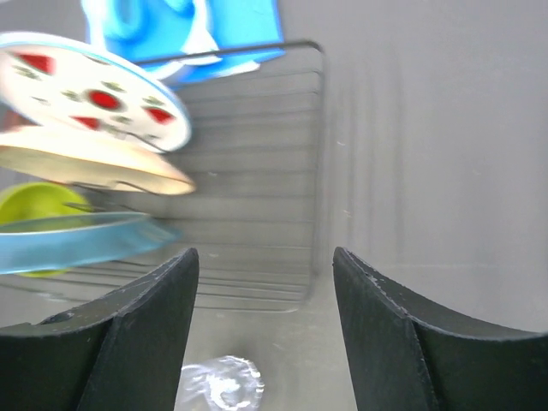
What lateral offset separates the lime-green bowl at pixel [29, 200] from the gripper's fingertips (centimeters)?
28.8 centimeters left.
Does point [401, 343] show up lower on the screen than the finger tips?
Yes.
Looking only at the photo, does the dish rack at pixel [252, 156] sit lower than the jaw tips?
No.
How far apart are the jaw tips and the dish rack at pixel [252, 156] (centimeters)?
Approximately 29.6 centimeters.
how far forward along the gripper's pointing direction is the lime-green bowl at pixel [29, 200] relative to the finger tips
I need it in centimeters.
Approximately 18.2 centimeters.
